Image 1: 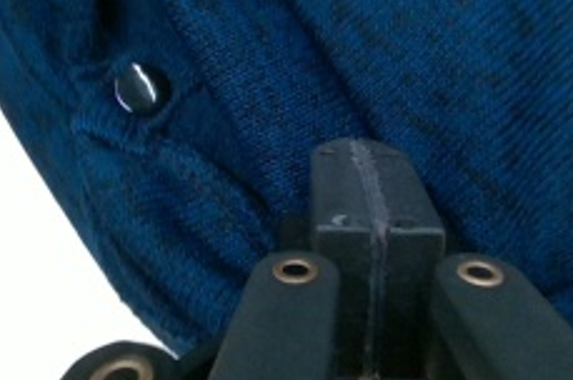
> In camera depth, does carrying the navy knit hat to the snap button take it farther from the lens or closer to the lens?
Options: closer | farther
farther
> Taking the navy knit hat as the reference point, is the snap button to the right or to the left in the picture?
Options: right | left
left
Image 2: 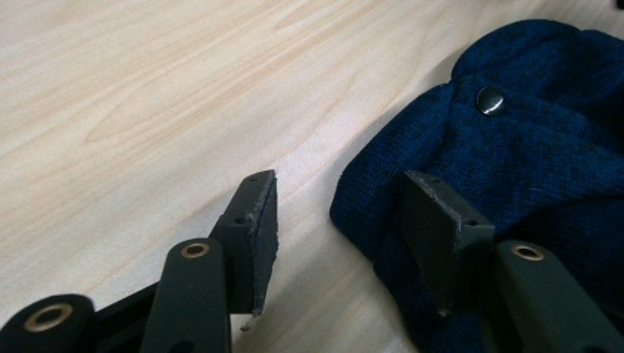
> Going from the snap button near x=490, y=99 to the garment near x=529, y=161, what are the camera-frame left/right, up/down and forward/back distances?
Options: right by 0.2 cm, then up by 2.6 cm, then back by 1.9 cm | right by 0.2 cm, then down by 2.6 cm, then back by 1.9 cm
right by 0.2 cm, then down by 2.6 cm, then back by 1.9 cm
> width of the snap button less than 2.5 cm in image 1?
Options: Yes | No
Yes
